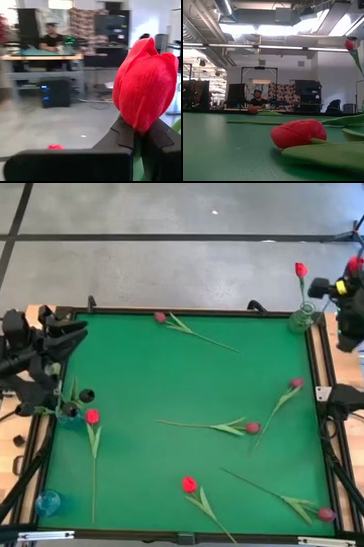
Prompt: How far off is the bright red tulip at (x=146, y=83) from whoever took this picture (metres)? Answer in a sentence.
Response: The range from the camera to the bright red tulip at (x=146, y=83) is 0.08 metres.

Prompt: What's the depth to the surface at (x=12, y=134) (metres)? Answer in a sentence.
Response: From the look of it, the surface at (x=12, y=134) is 2.22 metres from the camera.

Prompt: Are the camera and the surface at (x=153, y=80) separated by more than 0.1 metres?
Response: no

